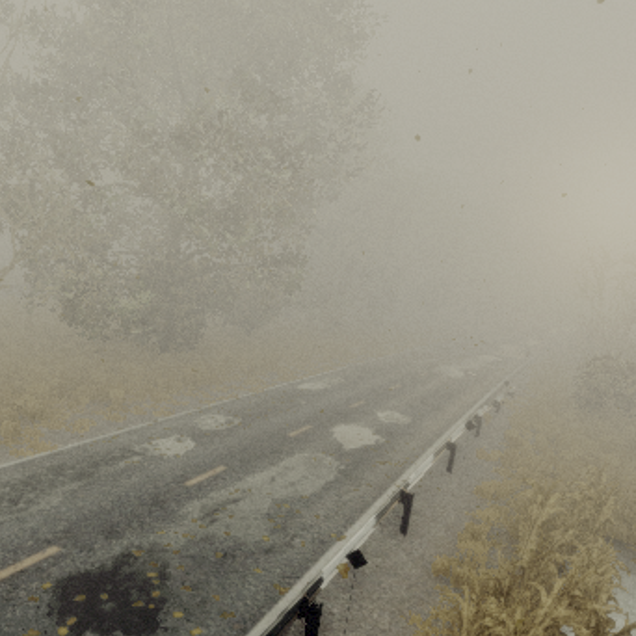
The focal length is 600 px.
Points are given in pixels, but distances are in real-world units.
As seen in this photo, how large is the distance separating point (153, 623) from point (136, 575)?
3.90ft

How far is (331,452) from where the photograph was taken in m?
16.4

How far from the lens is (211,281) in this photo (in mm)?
29143

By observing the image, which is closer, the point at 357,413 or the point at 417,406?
the point at 357,413

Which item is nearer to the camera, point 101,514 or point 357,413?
point 101,514

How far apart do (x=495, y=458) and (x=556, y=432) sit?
5492mm

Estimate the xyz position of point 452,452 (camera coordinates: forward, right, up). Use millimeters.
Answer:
(17034, 3872, -3938)

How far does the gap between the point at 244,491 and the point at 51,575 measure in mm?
4816

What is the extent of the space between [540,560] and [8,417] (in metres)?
13.4

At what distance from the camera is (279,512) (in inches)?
478

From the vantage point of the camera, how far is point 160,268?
1056 inches

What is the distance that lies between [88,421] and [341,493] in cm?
776

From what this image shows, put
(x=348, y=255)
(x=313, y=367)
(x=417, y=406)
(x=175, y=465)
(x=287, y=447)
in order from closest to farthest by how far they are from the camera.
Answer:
(x=175, y=465) → (x=287, y=447) → (x=417, y=406) → (x=313, y=367) → (x=348, y=255)

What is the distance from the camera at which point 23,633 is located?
7317mm

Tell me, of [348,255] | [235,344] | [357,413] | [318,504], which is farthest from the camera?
[348,255]

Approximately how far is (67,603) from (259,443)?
840cm

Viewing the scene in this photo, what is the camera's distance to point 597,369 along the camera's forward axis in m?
28.5

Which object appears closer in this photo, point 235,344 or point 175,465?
point 175,465

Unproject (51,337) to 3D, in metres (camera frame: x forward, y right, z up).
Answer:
(27.16, -12.31, -0.98)

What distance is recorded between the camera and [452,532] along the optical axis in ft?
42.6

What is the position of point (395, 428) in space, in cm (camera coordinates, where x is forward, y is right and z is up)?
(2011, 261, -383)

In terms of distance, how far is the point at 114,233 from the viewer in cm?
2758
